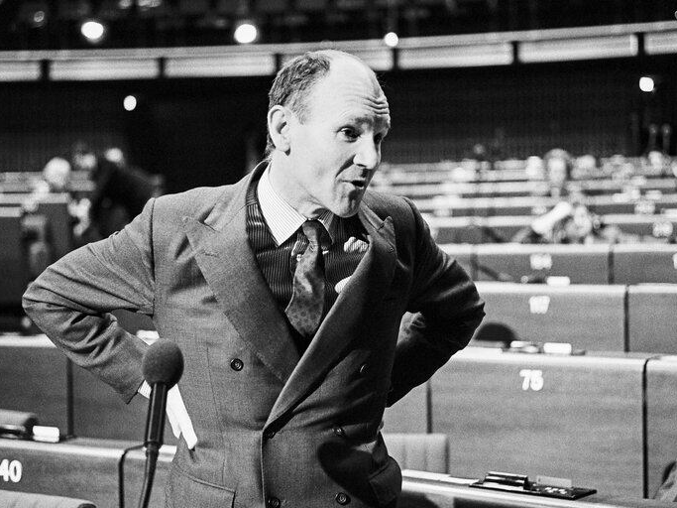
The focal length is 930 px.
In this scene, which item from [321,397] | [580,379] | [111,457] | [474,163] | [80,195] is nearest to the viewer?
[321,397]

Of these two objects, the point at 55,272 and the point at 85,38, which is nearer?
the point at 55,272

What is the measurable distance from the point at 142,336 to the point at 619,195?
6.54 m

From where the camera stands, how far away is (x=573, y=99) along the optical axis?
15.9m

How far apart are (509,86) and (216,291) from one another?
15432mm

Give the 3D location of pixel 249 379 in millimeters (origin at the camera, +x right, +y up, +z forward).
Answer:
(-135, -190, 1414)

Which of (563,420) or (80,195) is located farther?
(80,195)

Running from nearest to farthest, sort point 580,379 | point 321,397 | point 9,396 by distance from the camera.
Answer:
point 321,397
point 580,379
point 9,396

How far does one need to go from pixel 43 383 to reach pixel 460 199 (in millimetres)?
6732

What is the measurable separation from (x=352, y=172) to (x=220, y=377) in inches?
14.6

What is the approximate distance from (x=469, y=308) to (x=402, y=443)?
105 centimetres

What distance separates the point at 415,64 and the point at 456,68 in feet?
2.05

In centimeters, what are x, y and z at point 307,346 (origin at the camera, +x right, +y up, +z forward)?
(-5, -14, 145)

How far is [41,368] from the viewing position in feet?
12.4

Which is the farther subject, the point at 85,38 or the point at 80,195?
the point at 85,38

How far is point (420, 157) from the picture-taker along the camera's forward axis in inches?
671

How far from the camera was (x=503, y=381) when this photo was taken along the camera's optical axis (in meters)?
3.21

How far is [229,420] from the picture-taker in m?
1.42

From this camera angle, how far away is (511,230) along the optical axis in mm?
7574

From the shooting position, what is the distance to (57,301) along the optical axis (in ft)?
5.00

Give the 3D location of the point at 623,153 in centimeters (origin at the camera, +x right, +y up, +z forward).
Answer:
(486, 171, 1593)

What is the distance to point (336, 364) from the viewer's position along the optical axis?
1.43 metres

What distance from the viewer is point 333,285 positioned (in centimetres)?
144
